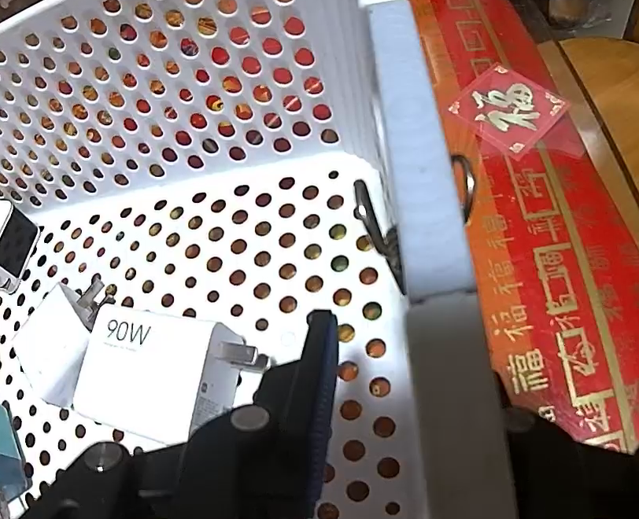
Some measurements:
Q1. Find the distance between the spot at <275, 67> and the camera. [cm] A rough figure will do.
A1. From where the picture was taken, the spot at <275, 67> is about 19 centimetres away.

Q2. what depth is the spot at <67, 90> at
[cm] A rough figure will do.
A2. The spot at <67, 90> appears at a camera distance of 20 centimetres.

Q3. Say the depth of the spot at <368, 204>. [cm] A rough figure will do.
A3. In camera coordinates, the spot at <368, 204> has a depth of 20 centimetres.

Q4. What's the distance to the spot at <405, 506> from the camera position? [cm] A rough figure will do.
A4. The depth of the spot at <405, 506> is 16 centimetres.

